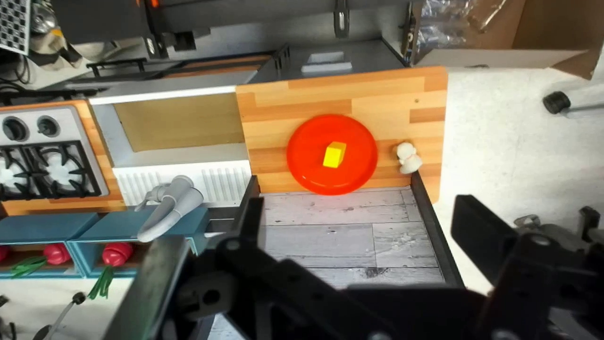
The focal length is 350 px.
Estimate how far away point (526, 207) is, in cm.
131.3
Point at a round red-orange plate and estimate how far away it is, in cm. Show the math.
Position in the image: (330, 128)
Endpoints: (287, 154), (377, 154)
Size in pixels = 377 - 287 = 90 px
Actual size: about 18.3 cm
Distance from the camera = focal length * actual size / size in pixels = 350 * 18.3 / 90 = 71.2 cm
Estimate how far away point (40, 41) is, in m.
1.313
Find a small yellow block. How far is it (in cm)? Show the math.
Position in the image: (336, 149)
Endpoints: (331, 167), (337, 141)
Size in pixels = sqrt((337 - 331)^2 + (167 - 141)^2) = 27 px
Actual size: about 5.3 cm
Distance from the camera = focal length * actual size / size in pixels = 350 * 5.3 / 27 = 68.7 cm
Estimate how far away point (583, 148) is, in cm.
118.8
